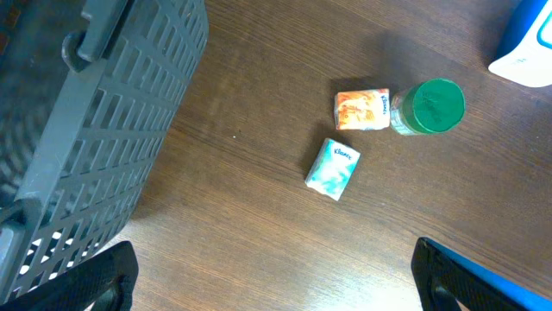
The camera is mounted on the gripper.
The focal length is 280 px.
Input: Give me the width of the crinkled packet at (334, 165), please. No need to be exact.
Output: It measures about 0.05 meters.
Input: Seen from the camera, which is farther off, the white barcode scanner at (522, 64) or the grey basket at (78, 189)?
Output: Probably the white barcode scanner.
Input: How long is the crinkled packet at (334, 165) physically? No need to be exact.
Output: close to 0.07 meters
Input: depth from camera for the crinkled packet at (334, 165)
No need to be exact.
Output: It's about 0.39 meters away.
